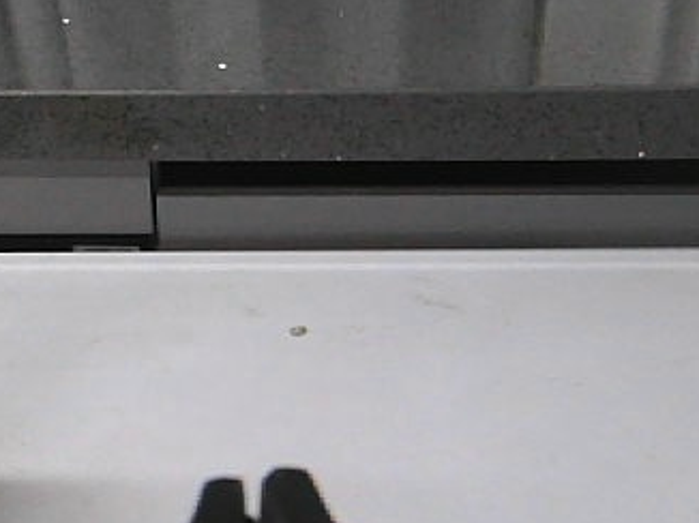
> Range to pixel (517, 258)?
59.2 centimeters
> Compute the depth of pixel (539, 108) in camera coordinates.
55.9 centimeters
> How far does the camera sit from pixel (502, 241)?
61.0 centimeters
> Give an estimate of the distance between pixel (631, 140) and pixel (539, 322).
11.4 centimeters
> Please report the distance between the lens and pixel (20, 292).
54.8 centimeters
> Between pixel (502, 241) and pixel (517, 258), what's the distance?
2.1 centimeters
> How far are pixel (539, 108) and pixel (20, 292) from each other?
28.8 centimeters
